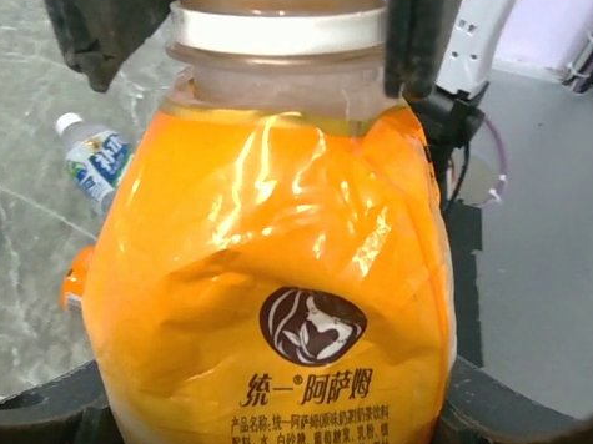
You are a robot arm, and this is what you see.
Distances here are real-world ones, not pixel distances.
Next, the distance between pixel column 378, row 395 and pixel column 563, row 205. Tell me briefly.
Roughly 69.3 cm in a straight line.
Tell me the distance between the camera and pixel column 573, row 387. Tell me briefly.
Roughly 51.5 cm.
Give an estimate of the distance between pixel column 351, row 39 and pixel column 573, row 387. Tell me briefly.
About 55.8 cm.
